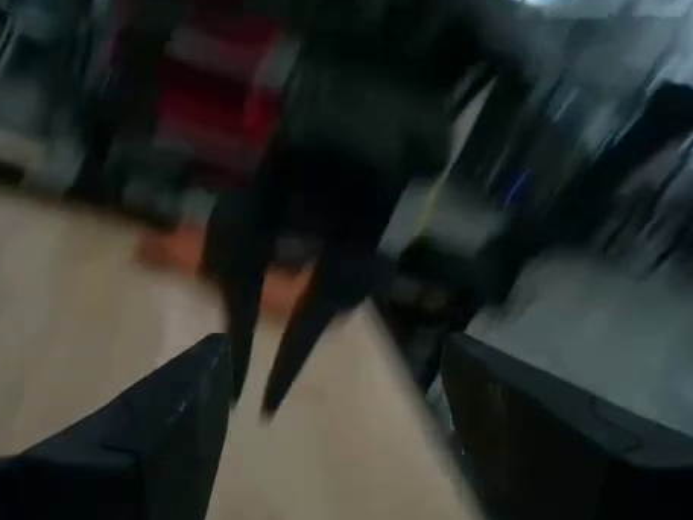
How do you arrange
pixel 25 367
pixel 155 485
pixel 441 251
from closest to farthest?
1. pixel 155 485
2. pixel 441 251
3. pixel 25 367

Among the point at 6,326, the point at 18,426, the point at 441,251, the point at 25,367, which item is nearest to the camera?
the point at 441,251

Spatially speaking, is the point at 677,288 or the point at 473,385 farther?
the point at 677,288

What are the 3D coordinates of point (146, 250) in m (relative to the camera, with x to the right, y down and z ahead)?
(-0.231, -0.012, 0.548)

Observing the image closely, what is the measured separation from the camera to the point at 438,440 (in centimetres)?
46.3

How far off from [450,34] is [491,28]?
0.02 metres

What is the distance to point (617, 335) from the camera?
3451 millimetres

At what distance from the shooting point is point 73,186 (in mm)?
593

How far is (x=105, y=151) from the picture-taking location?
0.57 meters

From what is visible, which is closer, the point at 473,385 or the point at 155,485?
the point at 155,485

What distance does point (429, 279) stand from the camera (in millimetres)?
254

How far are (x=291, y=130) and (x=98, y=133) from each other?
18.41 inches

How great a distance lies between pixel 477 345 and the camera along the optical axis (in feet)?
0.32

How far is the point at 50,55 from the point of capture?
267.9 centimetres

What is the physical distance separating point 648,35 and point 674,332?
195.9 cm

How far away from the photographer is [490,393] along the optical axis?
88 mm

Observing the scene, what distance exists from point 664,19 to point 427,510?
3.83m

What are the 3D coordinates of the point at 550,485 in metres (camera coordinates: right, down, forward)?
(0.029, 0.032, 0.072)

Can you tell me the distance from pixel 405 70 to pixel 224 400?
172 mm

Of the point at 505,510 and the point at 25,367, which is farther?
the point at 25,367

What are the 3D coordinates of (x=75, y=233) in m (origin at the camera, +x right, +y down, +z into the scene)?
(-0.312, -0.031, 0.536)

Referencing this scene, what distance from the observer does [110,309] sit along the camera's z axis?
0.44 metres

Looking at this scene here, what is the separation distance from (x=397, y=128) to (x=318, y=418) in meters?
0.29
